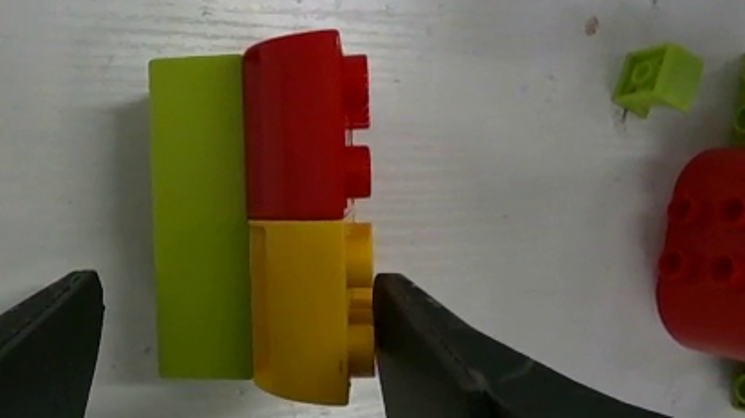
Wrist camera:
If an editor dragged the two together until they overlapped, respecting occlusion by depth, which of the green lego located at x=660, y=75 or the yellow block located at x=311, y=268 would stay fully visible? the yellow block
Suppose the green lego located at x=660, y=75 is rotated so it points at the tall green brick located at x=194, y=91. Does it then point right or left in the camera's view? left
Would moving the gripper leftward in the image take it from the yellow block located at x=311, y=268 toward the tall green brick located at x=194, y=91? yes
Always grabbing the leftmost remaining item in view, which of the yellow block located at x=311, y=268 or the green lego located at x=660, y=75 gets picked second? the green lego
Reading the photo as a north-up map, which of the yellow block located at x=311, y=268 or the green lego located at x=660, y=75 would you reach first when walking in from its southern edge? the yellow block
